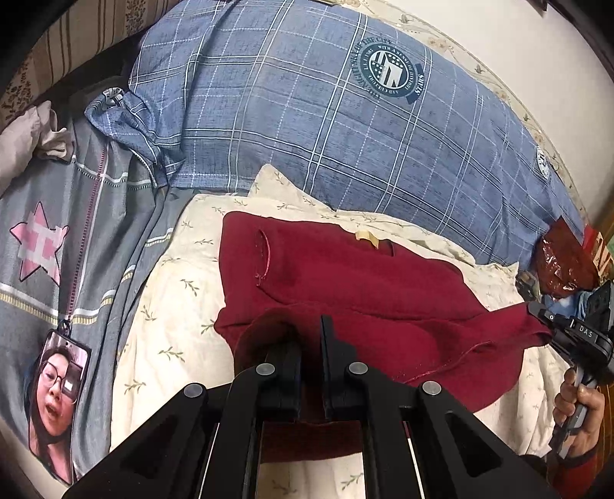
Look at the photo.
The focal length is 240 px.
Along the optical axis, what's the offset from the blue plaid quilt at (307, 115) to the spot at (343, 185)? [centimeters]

Around 6.2 centimeters.

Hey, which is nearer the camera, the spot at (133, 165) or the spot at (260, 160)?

The spot at (133, 165).

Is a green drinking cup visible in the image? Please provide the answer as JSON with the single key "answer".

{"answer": "no"}

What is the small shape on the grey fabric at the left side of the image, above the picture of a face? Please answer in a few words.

A pink star-shaped patch

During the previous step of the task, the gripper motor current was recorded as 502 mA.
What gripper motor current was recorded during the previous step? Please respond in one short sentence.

The recorded gripper motor current was 502 mA.

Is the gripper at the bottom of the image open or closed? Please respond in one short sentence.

The gripper is slightly open.

